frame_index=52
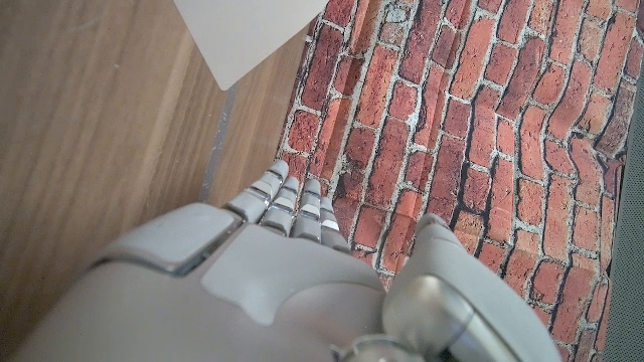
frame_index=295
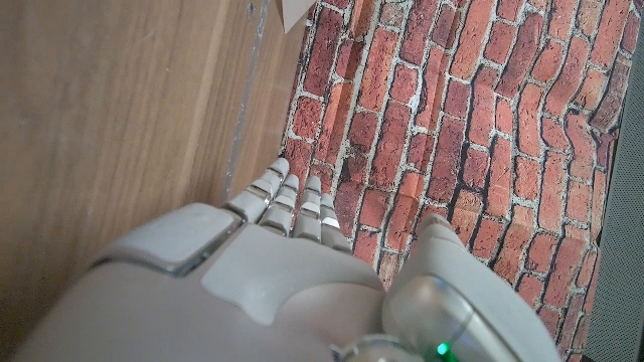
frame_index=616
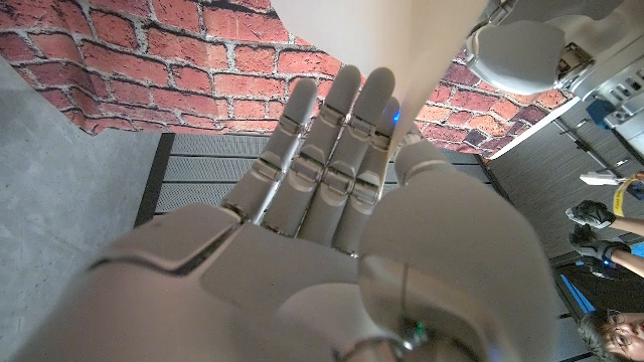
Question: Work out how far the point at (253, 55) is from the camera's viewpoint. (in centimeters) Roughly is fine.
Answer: 54

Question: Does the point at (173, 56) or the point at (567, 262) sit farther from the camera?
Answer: point at (567, 262)

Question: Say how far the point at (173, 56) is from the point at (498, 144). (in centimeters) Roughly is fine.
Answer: 118

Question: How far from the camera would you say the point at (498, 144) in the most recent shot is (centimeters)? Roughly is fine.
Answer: 96

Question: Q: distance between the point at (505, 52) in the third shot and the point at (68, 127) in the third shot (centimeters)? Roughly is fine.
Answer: 123

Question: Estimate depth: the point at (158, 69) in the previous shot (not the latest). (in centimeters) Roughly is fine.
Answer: 12

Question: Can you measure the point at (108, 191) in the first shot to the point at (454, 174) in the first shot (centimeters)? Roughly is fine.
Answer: 57

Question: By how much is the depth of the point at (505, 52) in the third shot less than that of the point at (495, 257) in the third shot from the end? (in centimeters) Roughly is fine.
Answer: 34

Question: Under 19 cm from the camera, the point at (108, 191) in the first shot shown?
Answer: yes

